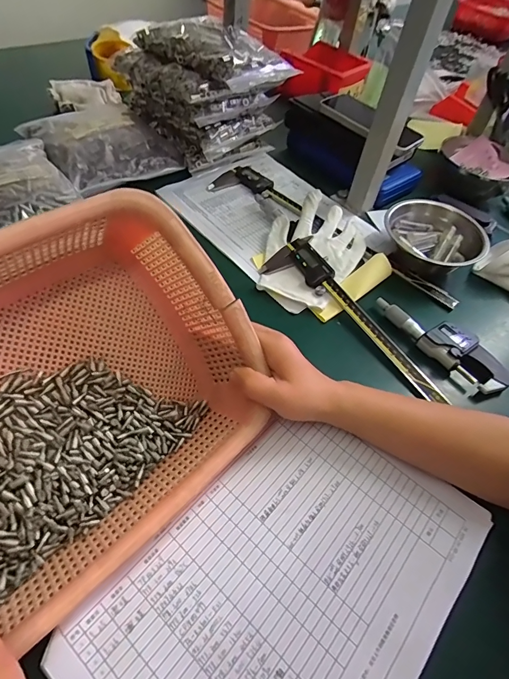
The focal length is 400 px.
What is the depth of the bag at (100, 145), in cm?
59.7
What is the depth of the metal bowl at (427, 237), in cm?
50.7
